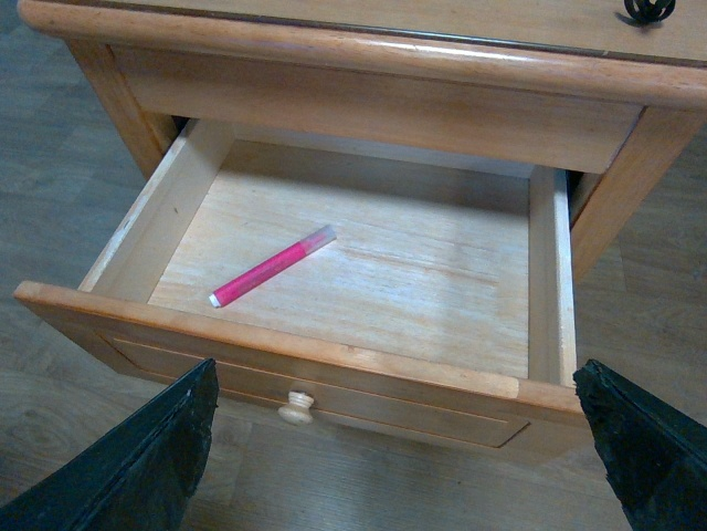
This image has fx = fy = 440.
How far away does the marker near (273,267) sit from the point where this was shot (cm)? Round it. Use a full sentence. Along the camera's viewing axis, the marker near (273,267) is 40 centimetres out.
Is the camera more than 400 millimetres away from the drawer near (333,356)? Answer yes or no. no
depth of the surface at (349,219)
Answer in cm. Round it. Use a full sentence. Looking through the camera, the surface at (349,219) is about 44 centimetres away.
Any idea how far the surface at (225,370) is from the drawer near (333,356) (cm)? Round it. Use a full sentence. The vector from the surface at (225,370) to the drawer near (333,356) has a length of 10 centimetres.
